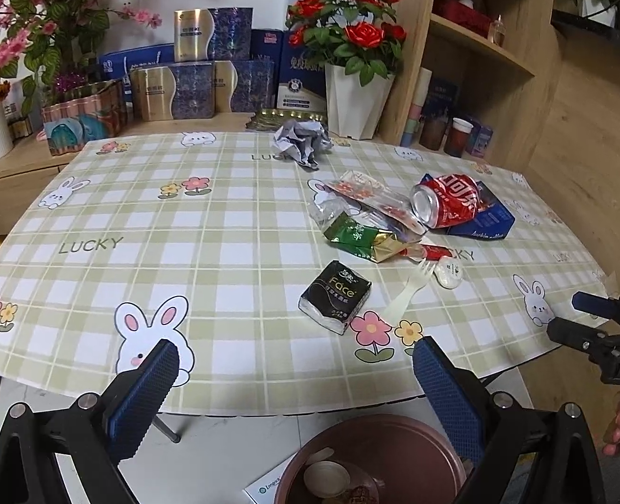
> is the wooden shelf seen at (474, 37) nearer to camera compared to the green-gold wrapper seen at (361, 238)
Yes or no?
No
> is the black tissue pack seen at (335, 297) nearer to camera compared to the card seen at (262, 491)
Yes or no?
Yes
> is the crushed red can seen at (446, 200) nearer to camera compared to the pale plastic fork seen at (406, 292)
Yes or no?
No
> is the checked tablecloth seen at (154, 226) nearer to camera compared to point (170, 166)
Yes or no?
Yes
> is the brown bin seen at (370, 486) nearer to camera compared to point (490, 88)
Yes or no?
Yes
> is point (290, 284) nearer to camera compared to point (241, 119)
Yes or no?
Yes
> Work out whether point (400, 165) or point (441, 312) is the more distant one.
Point (400, 165)
